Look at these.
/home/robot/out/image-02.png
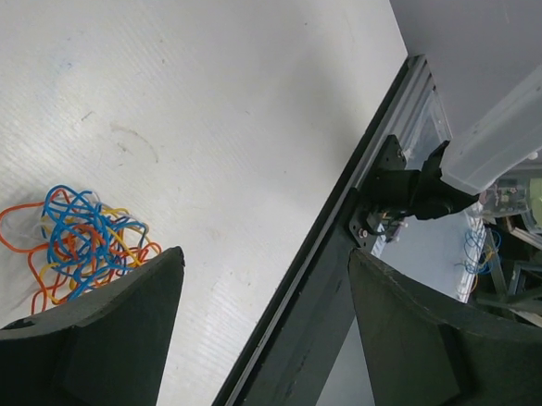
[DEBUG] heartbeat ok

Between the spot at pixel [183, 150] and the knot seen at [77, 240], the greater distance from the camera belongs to the spot at pixel [183, 150].
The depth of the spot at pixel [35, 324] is 7.2 cm.
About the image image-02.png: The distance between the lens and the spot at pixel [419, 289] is 9.7 cm.
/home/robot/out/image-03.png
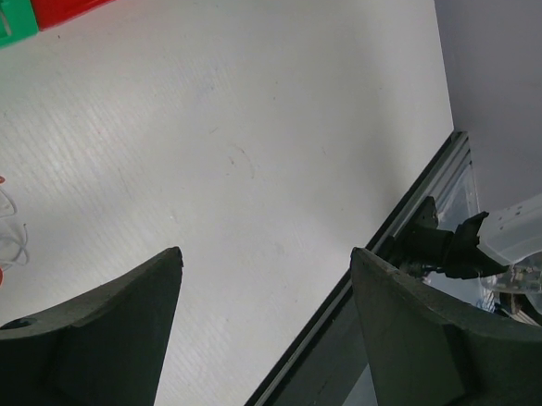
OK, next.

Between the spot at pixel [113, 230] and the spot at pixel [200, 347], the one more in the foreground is the spot at pixel [113, 230].
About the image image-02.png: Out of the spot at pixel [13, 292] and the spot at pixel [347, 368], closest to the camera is the spot at pixel [13, 292].
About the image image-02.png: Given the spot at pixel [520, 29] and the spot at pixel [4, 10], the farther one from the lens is the spot at pixel [520, 29].
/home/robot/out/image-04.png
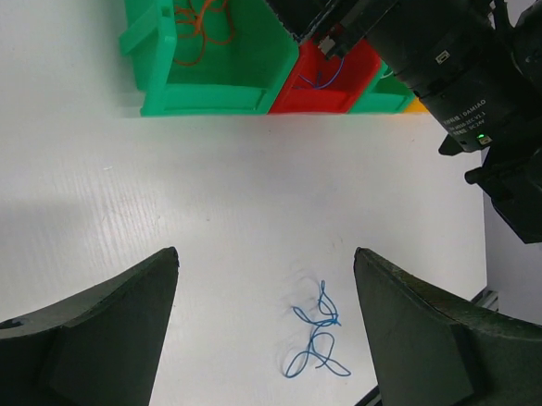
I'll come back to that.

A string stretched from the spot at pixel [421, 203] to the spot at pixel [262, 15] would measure 41.6 cm.
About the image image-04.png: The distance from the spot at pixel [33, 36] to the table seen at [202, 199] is 17.1 cm.
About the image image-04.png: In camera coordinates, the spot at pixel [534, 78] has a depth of 18.6 cm.
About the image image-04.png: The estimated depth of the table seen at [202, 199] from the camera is 33.2 cm.
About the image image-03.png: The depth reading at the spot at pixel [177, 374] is 33.0 cm.
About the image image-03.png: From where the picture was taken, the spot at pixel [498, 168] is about 76.8 cm away.
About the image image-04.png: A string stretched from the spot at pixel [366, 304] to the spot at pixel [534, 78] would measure 15.2 cm.
